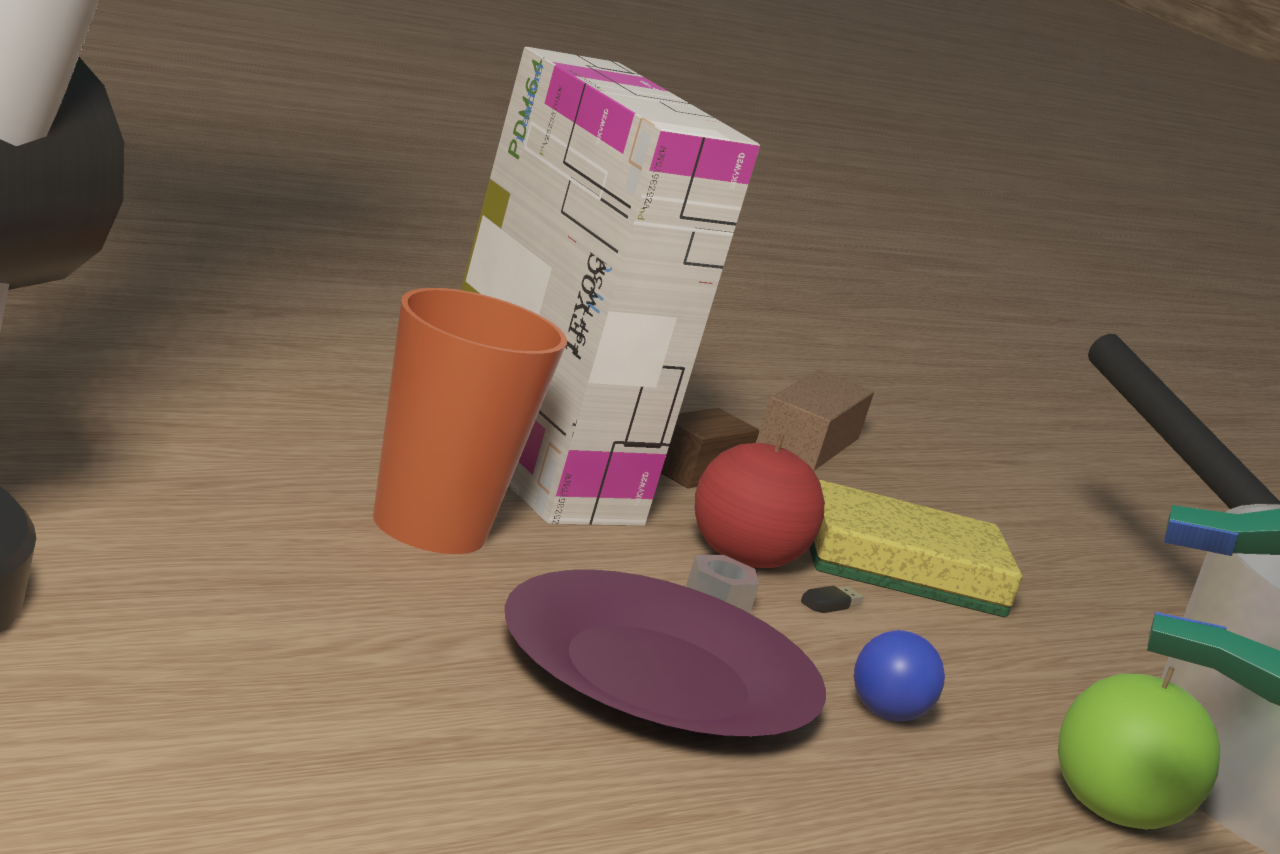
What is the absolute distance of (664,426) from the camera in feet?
3.657

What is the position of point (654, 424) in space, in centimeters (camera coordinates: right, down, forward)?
(0.8, -0.1, 111.0)

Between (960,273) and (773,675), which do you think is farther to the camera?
(960,273)

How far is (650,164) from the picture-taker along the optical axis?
1.038 m

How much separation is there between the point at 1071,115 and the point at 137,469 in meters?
2.370

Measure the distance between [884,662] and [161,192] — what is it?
72.3cm

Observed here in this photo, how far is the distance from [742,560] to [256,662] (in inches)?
12.47

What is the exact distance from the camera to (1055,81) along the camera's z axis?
3.500m

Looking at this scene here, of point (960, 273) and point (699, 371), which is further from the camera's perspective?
point (960, 273)

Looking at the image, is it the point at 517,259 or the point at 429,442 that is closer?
the point at 429,442

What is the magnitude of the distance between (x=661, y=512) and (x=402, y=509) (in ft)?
0.624

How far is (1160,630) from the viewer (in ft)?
2.681

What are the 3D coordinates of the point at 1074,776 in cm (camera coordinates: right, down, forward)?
(19.6, 15.7, 94.5)

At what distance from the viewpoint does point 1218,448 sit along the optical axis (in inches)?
44.65

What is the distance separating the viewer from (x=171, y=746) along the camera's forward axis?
2.613ft

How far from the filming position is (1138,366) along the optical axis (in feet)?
3.914

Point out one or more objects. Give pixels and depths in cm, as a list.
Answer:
- sponge [915,550]: 114.4 cm
- plate [665,653]: 98.6 cm

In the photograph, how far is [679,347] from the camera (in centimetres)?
109.7
